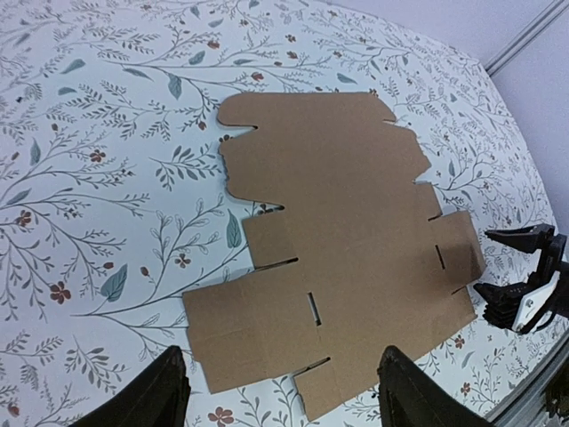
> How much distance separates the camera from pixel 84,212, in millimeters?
about 222 mm
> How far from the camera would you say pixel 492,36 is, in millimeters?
about 563 mm
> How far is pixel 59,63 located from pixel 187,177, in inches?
about 8.8 in
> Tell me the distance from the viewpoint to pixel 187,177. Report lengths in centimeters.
about 26.4 cm
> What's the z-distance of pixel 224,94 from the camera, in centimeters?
about 31.2 cm
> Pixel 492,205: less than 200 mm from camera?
no
